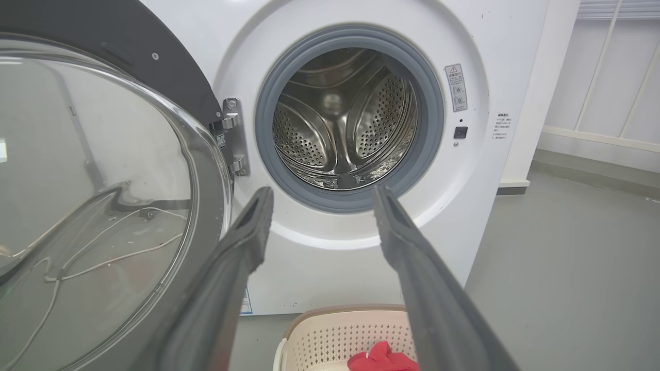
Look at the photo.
What's the camera's distance to pixel x=64, y=69? [mm] Roughly is fine. Write numbers in words. Two hundred one millimetres
Need to know the nearer one: pixel x=278, y=34 or pixel x=184, y=204. Pixel x=184, y=204
I need to know: is pixel x=238, y=119 nearer the camera than pixel x=601, y=208 is? True or false? True
Pixel x=124, y=309 — depth? [mm] Roughly is fine. Write numbers in words. Two hundred seventy-nine millimetres
At what distance from the camera does pixel x=582, y=188 appear? [mm] Roughly is fine. Write numbers in words. One thousand two hundred sixty-seven millimetres
In three-dimensional space, how far apart are pixel x=582, y=188 and pixel x=238, y=119? [mm] Roughly is fine. Write numbers in words. One thousand seven hundred three millimetres
